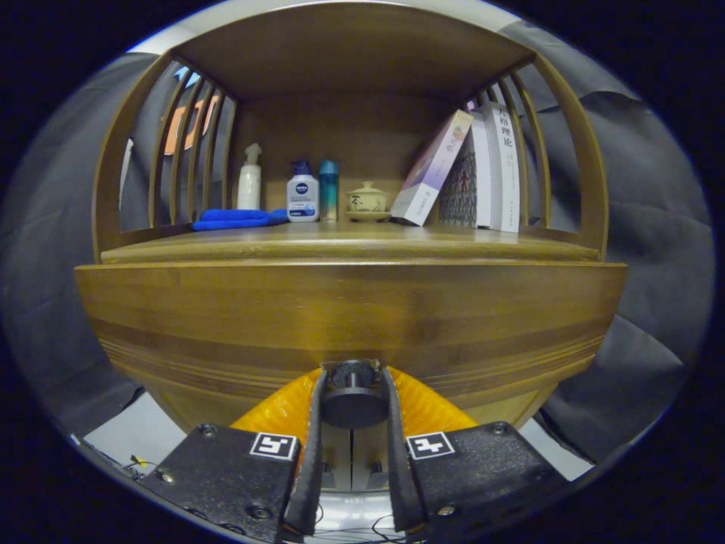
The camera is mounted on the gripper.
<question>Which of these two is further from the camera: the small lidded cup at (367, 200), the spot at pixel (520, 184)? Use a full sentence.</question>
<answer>Depth comparison of the small lidded cup at (367, 200) and the spot at pixel (520, 184): the farther is the small lidded cup at (367, 200).</answer>
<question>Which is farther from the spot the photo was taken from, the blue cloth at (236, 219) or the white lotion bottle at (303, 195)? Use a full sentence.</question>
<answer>Checking the blue cloth at (236, 219) against the white lotion bottle at (303, 195), the farther from the camera turns out to be the white lotion bottle.</answer>
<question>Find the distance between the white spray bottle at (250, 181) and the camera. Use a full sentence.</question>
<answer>In this image, the depth of the white spray bottle at (250, 181) is roughly 16.0 in.</answer>
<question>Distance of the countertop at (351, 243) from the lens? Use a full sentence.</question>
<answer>Along the camera's viewing axis, the countertop at (351, 243) is 5.2 in out.</answer>
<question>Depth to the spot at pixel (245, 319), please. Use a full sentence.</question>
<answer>The spot at pixel (245, 319) sits 5.1 in from the camera.</answer>
